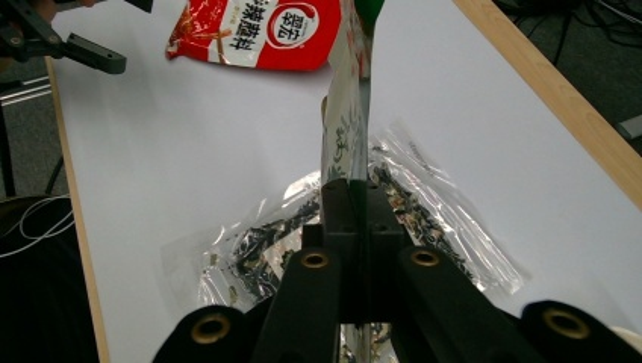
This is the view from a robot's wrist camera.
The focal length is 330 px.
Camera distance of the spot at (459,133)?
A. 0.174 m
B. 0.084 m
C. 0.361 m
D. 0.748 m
C
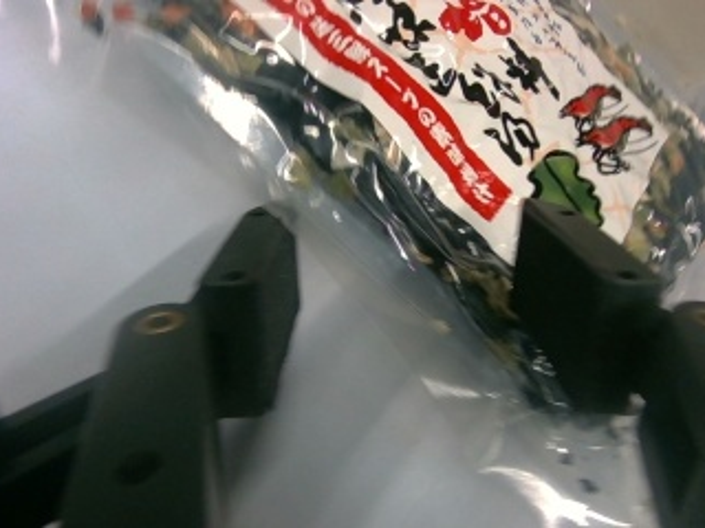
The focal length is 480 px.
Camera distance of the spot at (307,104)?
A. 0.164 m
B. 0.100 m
B
